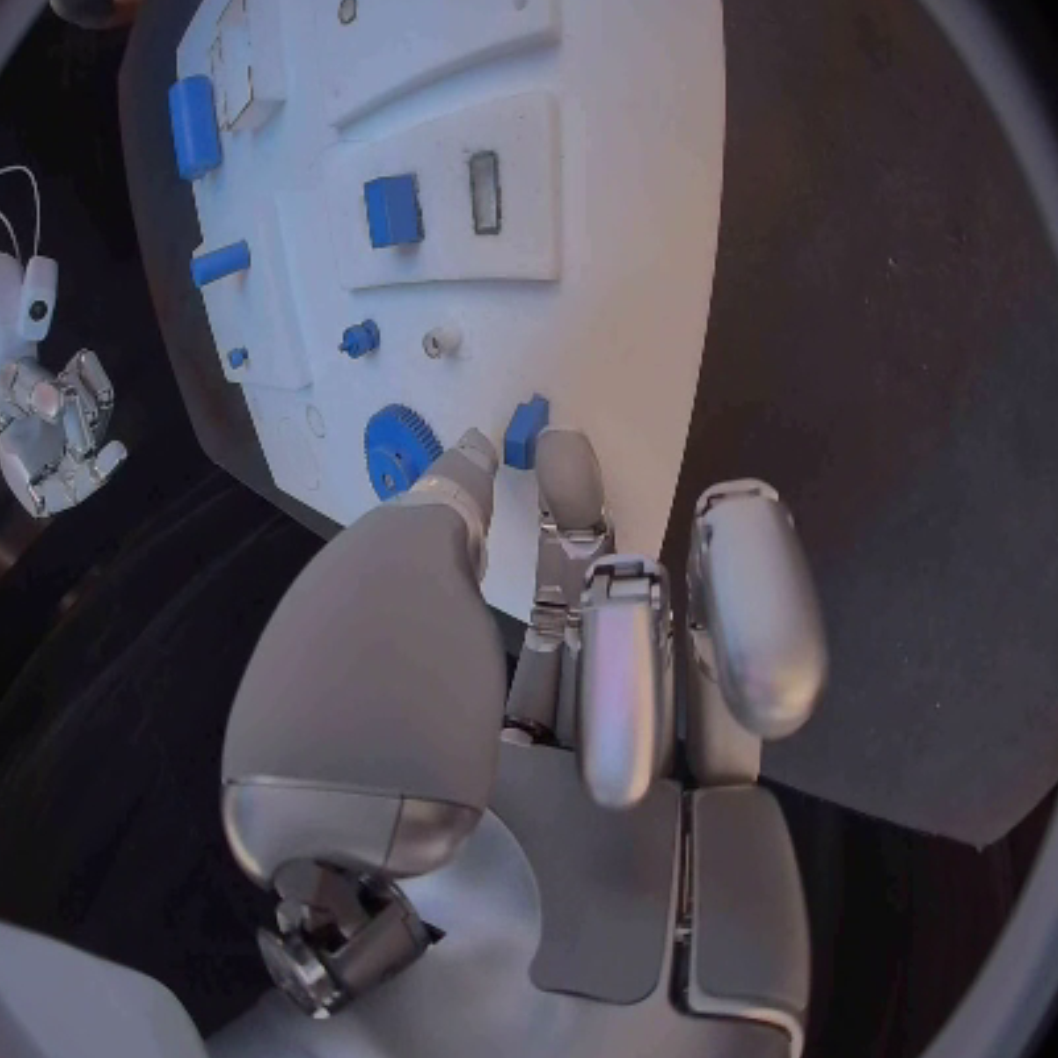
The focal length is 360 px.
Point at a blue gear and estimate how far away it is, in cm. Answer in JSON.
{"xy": [399, 447], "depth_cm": 18.7}
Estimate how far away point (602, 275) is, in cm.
10.9
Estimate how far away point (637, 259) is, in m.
0.100
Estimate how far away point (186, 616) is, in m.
0.547
